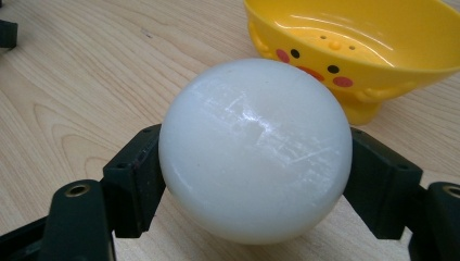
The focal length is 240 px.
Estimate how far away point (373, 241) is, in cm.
12.1
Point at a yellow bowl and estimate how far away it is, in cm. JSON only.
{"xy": [378, 47], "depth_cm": 15.3}
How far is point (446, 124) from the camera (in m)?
0.15
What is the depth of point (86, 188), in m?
0.06
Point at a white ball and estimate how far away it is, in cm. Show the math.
Location: (256, 136)
Edge pixels: (197, 78), (316, 222)
Span in the image = √((316 − 197)² + (222 − 78)²) = 187 px
Real span ≈ 5.9 cm
Depth = focal length × real span / span in the image = 240 × 5.9 / 187 = 7.6 cm
